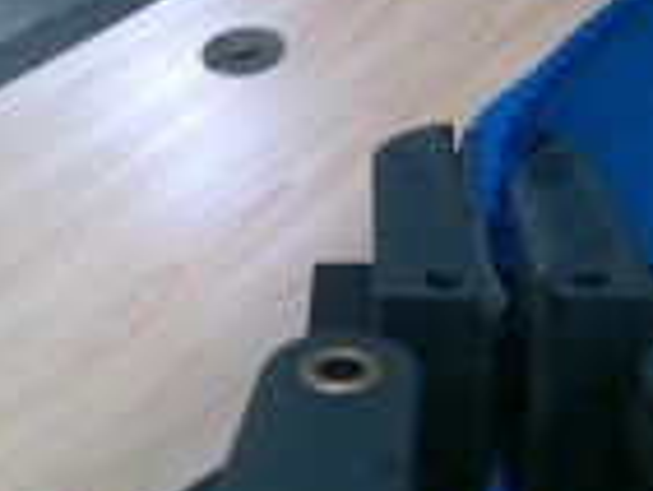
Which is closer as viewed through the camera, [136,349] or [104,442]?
[104,442]

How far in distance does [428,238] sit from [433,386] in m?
0.014

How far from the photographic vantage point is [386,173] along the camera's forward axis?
10.6cm

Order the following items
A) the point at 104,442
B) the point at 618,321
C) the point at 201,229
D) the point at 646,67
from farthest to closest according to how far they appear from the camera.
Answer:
the point at 201,229 → the point at 104,442 → the point at 646,67 → the point at 618,321

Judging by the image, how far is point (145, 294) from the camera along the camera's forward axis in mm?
459

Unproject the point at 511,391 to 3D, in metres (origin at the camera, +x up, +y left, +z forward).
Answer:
(-0.013, -0.016, 0.088)

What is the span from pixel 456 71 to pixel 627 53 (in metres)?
0.422

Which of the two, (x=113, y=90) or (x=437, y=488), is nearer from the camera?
(x=437, y=488)

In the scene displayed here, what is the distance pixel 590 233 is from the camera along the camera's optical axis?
0.286 ft

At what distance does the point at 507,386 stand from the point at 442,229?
15 millimetres

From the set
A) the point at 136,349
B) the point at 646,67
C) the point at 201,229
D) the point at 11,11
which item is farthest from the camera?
the point at 11,11

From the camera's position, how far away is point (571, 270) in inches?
3.20

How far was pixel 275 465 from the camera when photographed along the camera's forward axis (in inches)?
2.50

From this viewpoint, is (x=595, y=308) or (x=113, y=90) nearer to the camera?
(x=595, y=308)

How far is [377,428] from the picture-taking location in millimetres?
66

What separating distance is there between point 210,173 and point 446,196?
0.423 m

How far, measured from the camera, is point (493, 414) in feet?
0.298

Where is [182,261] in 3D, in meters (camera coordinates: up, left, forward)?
(-0.007, 0.066, 0.472)

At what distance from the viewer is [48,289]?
1.532ft

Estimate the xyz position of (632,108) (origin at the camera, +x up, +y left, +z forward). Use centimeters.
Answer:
(2.1, -4.7, 15.0)

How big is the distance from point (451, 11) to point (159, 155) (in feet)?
0.661

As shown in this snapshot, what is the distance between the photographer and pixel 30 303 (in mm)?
462

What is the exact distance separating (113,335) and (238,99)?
6.61 inches
